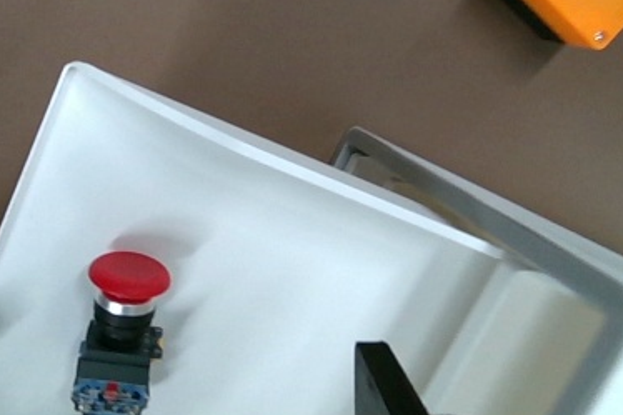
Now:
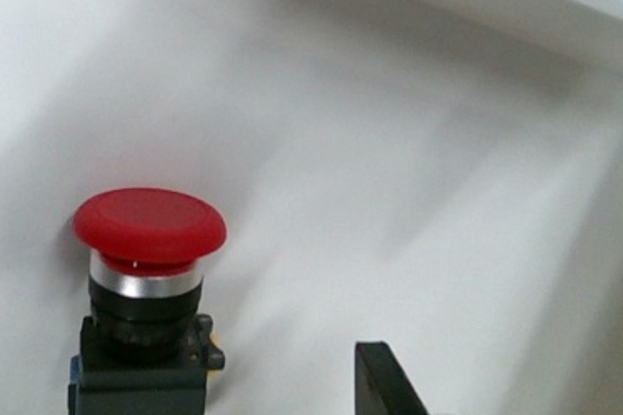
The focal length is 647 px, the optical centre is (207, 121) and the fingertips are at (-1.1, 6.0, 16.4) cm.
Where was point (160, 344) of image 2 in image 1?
[128, 340]
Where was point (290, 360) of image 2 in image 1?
[209, 361]
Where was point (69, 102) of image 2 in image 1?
[97, 207]
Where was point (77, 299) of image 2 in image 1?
[88, 309]
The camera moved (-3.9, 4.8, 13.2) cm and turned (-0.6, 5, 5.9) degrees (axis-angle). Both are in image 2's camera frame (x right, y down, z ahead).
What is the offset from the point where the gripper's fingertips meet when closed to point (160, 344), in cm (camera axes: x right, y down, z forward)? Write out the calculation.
Same point in image 1: (128, 340)
Lens distortion: small
With the camera's turn undone = (128, 340) rotated by (0.6, -5, -5.9) degrees = (93, 345)
Shift in x = 93 - 160 = -67 px
Pixels from centre = 93 - 207 = -114 px
Depth = (focal length * move right - pixels from centre * move ahead) / shift = (647 * (-3.9) - (-114) * 13.2) / (-67) = (-2523.3 - (-1504.8)) / (-67) = -1018.5 / (-67) = 15.2 cm
Right of the camera = (x - centre x) * depth / focal length = (160 - 207) * 15.2 / 647 = -1.1 cm
Down from the camera = (y - centre y) * depth / focal length = (344 - 121) * 15.2 / 647 = 5.2 cm
From the fingertips = (right, down, depth) - fingertips = (-1.1, 5.2, 15.2) - (-1.1, 6.0, 16.4) = (0.0, -0.8, -1.2) cm
Would the fingertips close on that exact spot? yes
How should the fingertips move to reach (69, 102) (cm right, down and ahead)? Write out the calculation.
Same point in image 1: (97, 207)
Lens distortion: small
With the camera's turn undone = (97, 207) rotated by (0.6, -5, -5.9) degrees = (48, 216)
Shift in y = 216 - 102 = 114 px
Pixels from centre = 216 - 121 = 95 px
Depth = (focal length * move down - pixels from centre * move ahead) / shift = (647 * 4.8 - 95 * 13.2) / 114 = (3105.6 - 1254) / 114 = 1851.6 / 114 = 16.2 cm
Right of the camera = (x - centre x) * depth / focal length = (69 - 207) * 16.2 / 647 = -3.5 cm
Down from the camera = (y - centre y) * depth / focal length = (102 - 121) * 16.2 / 647 = -0.5 cm
From the fingertips = (right, down, depth) - fingertips = (-3.5, -0.5, 16.2) - (-1.1, 6.0, 16.4) = (-2.4, -6.5, -0.2) cm
Would the fingertips close on that exact spot? no
